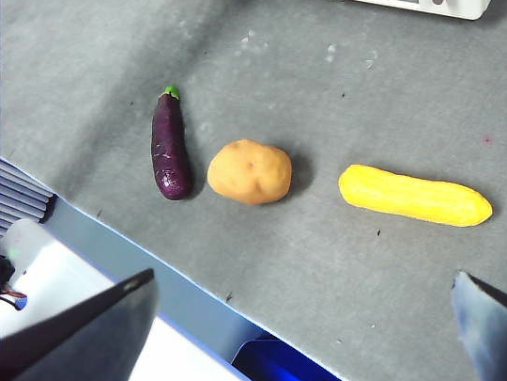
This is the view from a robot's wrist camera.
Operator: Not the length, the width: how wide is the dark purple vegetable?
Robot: 1.5 inches
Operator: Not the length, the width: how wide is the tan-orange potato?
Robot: 2.4 inches
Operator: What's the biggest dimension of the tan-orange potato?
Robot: 3.3 inches
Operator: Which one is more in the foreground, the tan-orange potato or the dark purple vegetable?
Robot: the tan-orange potato
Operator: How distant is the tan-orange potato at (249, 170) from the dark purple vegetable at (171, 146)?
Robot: 5.0 inches
